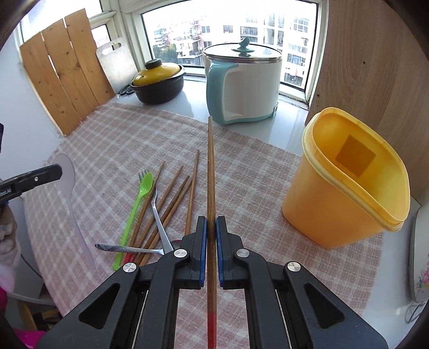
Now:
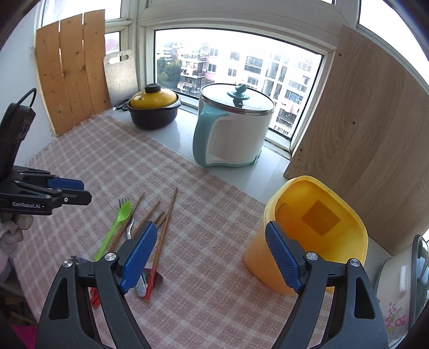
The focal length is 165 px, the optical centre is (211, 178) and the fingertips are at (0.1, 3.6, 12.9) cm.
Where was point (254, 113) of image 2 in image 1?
[263, 61]
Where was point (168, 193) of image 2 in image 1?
[190, 157]
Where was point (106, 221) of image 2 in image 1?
[128, 199]
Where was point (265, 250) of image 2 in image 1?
[311, 186]
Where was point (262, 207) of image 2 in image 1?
[291, 156]
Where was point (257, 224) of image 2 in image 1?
[289, 175]
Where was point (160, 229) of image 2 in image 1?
[187, 195]
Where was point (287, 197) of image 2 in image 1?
[318, 135]
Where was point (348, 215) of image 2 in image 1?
[383, 149]
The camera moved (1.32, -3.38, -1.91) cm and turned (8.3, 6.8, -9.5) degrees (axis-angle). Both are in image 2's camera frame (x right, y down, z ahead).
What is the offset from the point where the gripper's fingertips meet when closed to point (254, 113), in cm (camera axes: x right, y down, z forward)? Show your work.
In image 1: (263, 61)
Lens distortion: too large to triangulate
Depth by eye ≈ 27.9 cm
Right of the camera ≈ 7.8 cm
Down from the camera ≈ -11.8 cm
From the fingertips = (right, down, depth) − fingertips = (7.8, -11.8, 27.9) − (0.1, 3.6, 12.9) = (7.7, -15.4, 15.0) cm
Between the fingers? no
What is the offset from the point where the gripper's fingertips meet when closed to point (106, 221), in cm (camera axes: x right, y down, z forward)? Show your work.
In image 1: (128, 199)
Lens distortion: too large to triangulate
Depth by eye ≈ 25.5 cm
Right of the camera ≈ -19.6 cm
Down from the camera ≈ 8.0 cm
From the fingertips = (right, down, depth) − fingertips = (-19.6, 8.0, 25.5) − (0.1, 3.6, 12.9) = (-19.7, 4.4, 12.6) cm
Between the fingers? no
